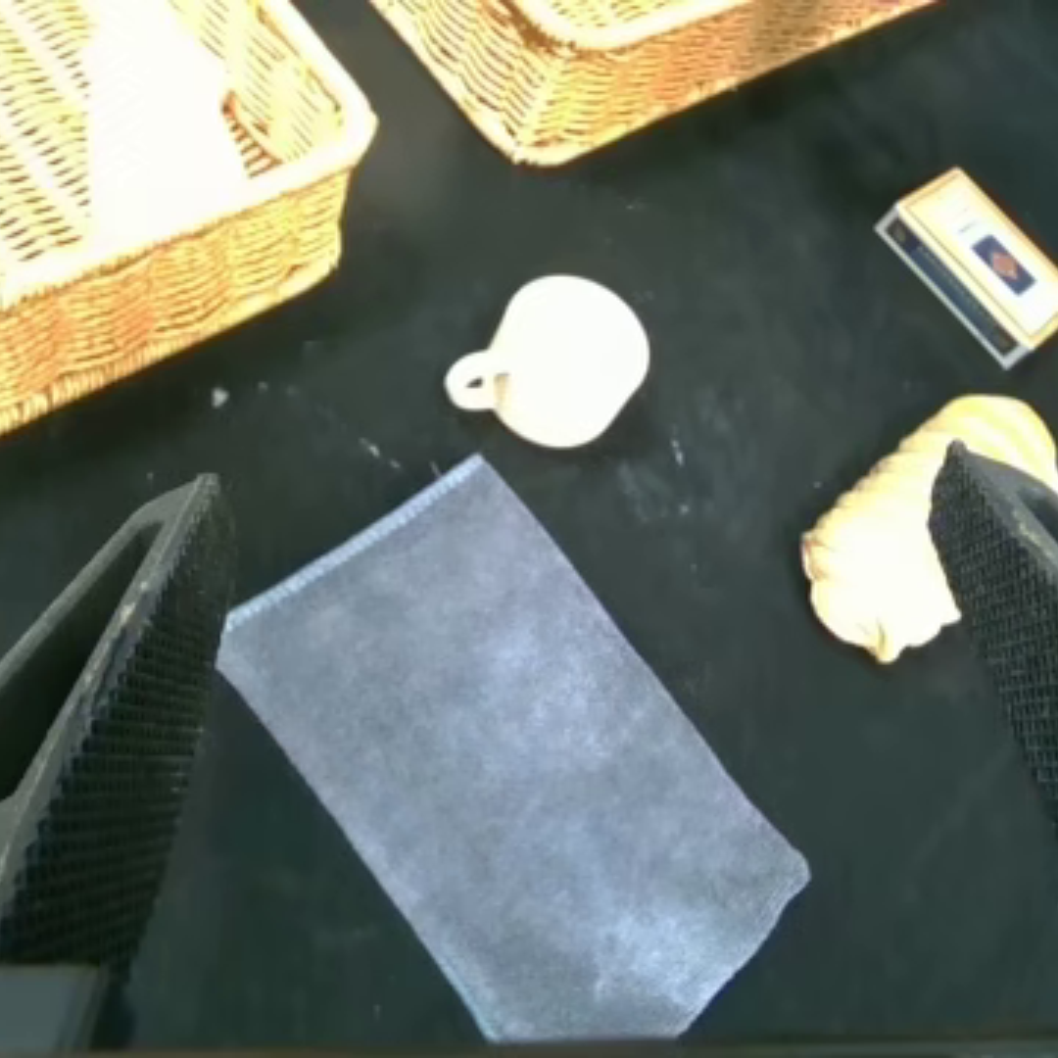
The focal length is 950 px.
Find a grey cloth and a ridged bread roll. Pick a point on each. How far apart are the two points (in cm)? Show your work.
Grey cloth: at (586, 868), depth ~ 28.8 cm
Ridged bread roll: at (871, 562), depth ~ 35.3 cm
Difference in the image plane ~ 14.3 cm
Depth difference = 35.3 - 28.8 = 6.5 cm
Straight-line distance = sqrt(difference in the image plane**2 + depth difference**2) = sqrt(14.3**2 + 6.5**2) = 15.7 cm
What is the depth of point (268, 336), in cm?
34.4
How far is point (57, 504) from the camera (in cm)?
29.6
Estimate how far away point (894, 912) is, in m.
0.32
